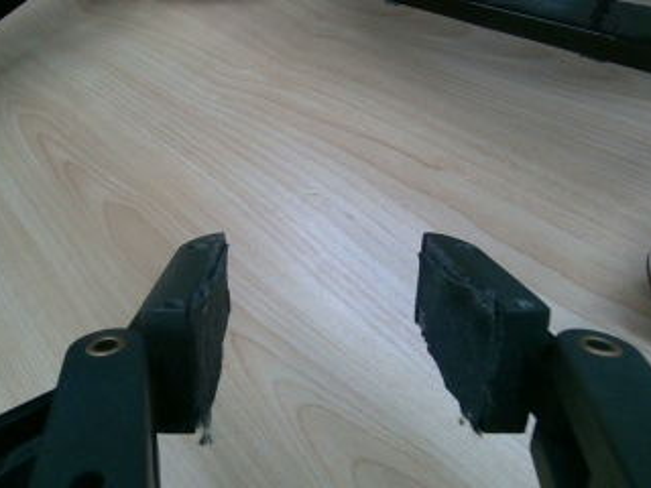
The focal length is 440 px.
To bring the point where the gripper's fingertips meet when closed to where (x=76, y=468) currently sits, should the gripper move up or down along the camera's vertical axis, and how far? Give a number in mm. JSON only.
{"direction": "down", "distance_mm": 18}

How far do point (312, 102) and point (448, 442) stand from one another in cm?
19.6

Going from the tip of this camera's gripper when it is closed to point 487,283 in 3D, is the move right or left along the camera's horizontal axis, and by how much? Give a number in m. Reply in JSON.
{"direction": "right", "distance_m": 0.029}

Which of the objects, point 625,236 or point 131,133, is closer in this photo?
point 625,236

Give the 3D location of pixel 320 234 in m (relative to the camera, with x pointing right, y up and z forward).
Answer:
(-0.003, 0.005, 0.221)

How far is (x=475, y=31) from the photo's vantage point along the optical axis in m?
0.269

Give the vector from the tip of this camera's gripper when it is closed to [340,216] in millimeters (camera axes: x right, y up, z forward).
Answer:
(8, 20, 111)

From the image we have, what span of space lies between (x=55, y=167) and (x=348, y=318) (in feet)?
0.763

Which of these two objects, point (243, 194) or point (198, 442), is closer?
point (198, 442)

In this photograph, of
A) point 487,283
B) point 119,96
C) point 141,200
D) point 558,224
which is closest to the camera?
point 487,283

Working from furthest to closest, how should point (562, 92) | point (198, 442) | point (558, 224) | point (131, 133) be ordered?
point (131, 133)
point (562, 92)
point (558, 224)
point (198, 442)

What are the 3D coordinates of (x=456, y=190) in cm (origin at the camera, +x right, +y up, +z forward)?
(6.2, 2.6, 21.8)

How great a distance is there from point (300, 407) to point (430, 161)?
5.31 inches

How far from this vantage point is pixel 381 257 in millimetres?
208

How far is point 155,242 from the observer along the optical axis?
23.9 centimetres

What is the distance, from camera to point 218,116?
279 millimetres

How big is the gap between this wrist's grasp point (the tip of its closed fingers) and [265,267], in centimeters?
10.9

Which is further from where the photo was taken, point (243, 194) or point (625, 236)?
point (243, 194)

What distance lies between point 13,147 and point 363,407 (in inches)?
12.36

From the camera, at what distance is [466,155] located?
0.227m

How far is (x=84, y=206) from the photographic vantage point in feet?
0.869

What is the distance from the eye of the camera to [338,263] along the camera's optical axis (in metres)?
0.211

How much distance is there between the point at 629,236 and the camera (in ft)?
0.628

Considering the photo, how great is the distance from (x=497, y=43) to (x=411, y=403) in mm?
207

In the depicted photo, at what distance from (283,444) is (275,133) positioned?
170mm

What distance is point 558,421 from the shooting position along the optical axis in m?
0.069

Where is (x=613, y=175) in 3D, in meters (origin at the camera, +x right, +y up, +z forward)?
(0.127, 0.030, 0.206)
